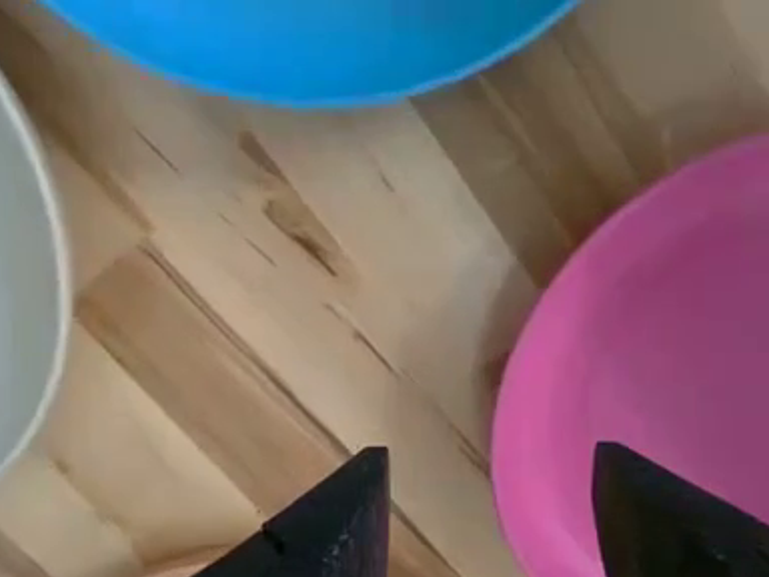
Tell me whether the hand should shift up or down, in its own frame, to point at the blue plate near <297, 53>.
Up.
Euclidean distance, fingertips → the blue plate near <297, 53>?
About 4.9 in.
